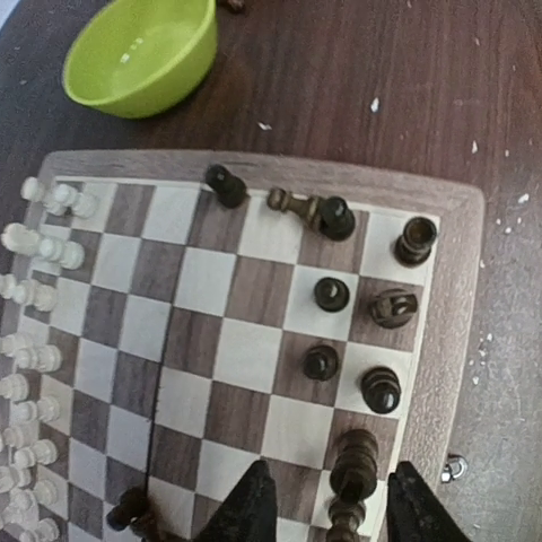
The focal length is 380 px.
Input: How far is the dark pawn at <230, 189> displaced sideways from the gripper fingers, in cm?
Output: left by 4.7
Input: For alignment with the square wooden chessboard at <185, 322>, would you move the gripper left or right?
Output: left
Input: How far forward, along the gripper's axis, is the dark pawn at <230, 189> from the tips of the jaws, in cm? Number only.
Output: 10.9
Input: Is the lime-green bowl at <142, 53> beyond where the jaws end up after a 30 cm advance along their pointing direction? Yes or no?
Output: No.
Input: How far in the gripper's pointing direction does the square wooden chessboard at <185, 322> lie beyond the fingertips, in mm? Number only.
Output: 90
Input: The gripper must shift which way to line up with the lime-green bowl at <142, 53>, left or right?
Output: left
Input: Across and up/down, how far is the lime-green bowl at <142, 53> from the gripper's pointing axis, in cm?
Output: left by 14.2, up by 14.9
